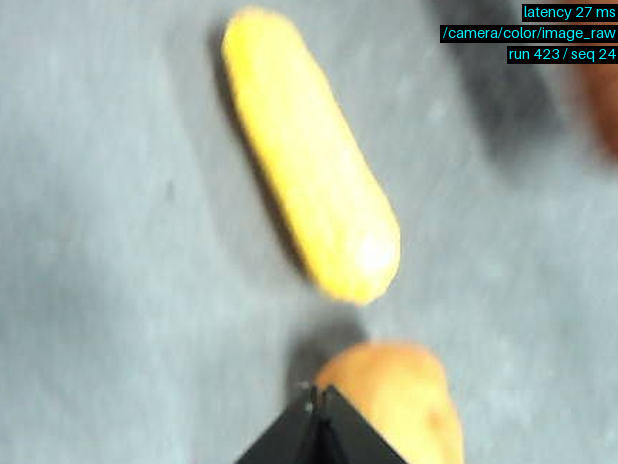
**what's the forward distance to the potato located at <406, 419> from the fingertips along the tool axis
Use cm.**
roughly 8.4 centimeters

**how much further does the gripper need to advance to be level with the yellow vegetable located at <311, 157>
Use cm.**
roughly 15.2 centimeters

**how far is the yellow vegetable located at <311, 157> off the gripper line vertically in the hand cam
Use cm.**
up: 2.5 centimeters

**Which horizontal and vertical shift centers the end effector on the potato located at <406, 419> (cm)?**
right: 3.1 centimeters / down: 5.7 centimeters

